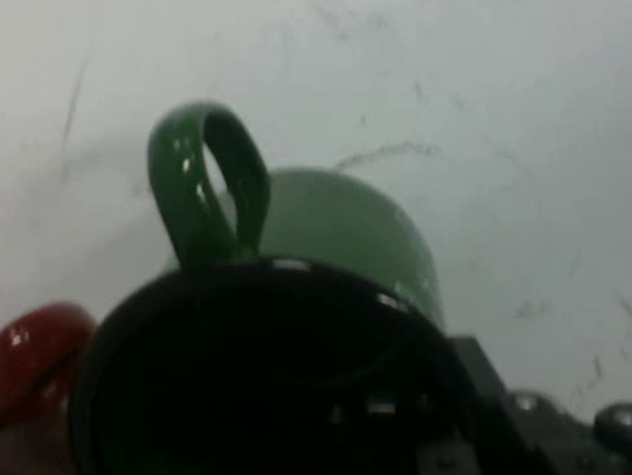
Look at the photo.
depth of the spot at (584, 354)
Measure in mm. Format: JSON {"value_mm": 250}
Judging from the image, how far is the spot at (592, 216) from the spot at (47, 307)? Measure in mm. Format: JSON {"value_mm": 167}
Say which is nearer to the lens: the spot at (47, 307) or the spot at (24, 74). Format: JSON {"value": "spot at (47, 307)"}
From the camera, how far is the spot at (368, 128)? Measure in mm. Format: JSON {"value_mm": 259}
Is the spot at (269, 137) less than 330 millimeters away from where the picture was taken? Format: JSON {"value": true}
